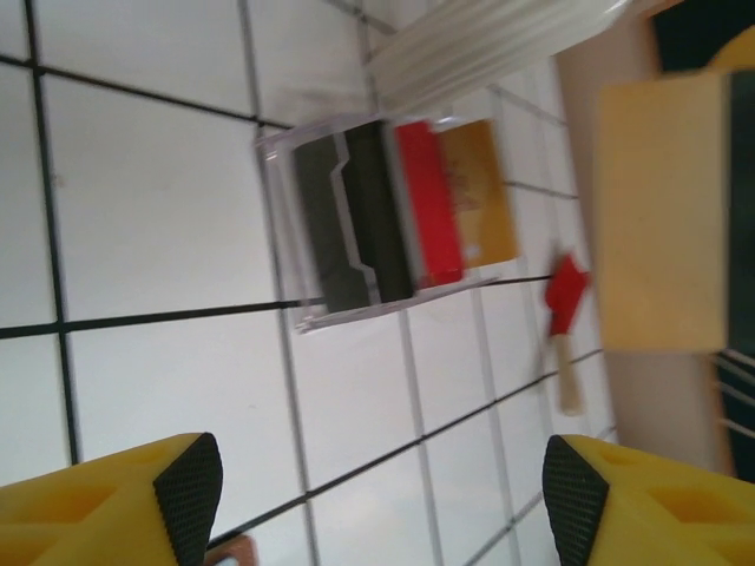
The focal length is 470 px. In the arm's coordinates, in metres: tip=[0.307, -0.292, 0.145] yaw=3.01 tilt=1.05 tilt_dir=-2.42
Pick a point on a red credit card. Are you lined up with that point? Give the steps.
Red credit card: pixel (428, 188)
Where the gripper would land if lowered vertically: (118, 429)
Error right in the picture ≈ 0.118 m
Error up in the picture ≈ 0.125 m
Picture right, in the arm's axes = (cos(yaw), sin(yaw)) = (cos(3.01), sin(3.01)) = (-0.991, 0.131)
Picture up, in the arm's axes = (-sin(yaw), cos(yaw)) = (-0.131, -0.991)
Move = error right * picture right + error up * picture up = 0.118 * (-0.991, 0.131) + 0.125 * (-0.131, -0.991) = (-0.133, -0.108) m
New position = tip + move = (0.307, -0.292) + (-0.133, -0.108) = (0.174, -0.400) m
Distance to move = sqrt((-0.133)^2 + (-0.108)^2) = 0.171 m
Lined up (within 0.02 m)? 0.171 >= 0.02, so no
